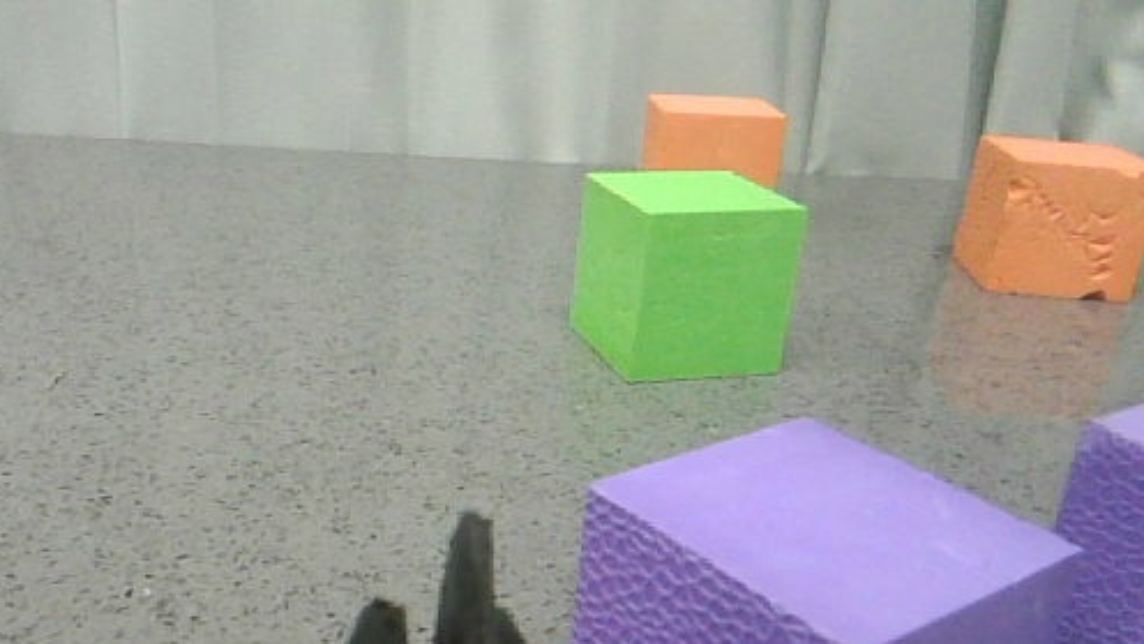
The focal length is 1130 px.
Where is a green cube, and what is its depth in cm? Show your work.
Location: (688, 255)
Edge pixels: (576, 264), (794, 288)
Size in pixels = sqrt((794 - 576)**2 + (288 - 264)**2) = 219 px
Actual size ~ 8.1 cm
Distance = focal length * actual size / size in pixels = 1130 * 8.1 / 219 = 41.8 cm
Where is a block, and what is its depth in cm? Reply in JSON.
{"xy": [817, 628], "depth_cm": 16.7}
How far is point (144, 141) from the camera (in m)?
0.737
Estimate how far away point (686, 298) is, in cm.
39.3
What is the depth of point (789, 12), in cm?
70.3
